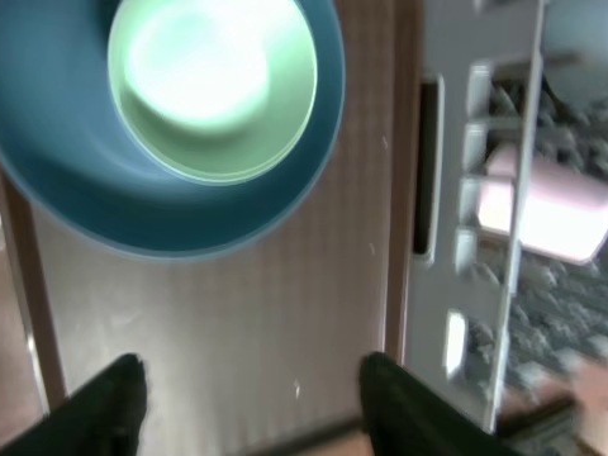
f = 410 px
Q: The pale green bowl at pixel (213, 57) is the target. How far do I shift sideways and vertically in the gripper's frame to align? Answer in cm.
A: 2.3 centimetres to the left / 5.4 centimetres up
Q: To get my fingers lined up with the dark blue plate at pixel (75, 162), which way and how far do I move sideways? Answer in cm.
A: 10.3 centimetres to the left
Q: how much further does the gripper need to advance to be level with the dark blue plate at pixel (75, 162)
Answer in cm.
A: approximately 16.7 centimetres
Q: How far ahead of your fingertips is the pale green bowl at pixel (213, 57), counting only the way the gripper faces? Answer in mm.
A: approximately 217 millimetres
